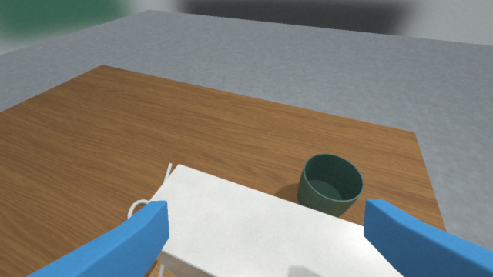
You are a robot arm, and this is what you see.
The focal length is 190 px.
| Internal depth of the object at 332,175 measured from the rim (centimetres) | 6.8 |
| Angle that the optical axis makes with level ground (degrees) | 45 |
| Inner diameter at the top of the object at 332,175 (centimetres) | 7.9 |
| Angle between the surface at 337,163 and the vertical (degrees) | 1 |
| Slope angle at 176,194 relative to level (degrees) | 0 |
